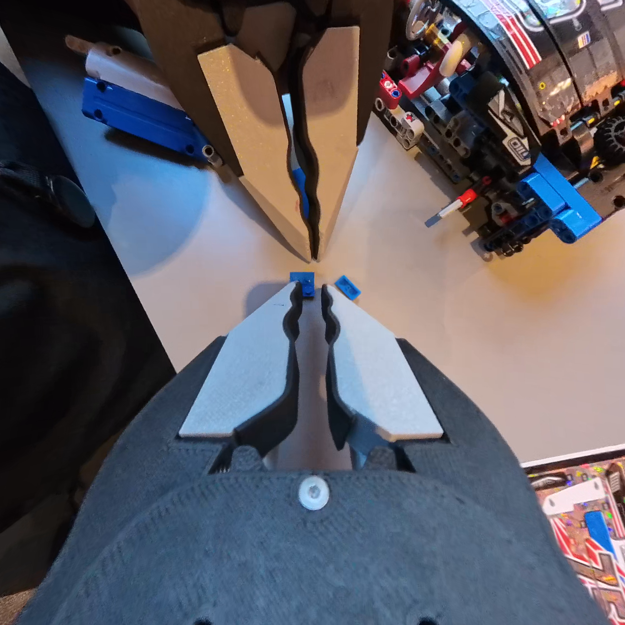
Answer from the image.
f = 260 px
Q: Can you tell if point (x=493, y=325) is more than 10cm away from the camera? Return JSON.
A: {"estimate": true}
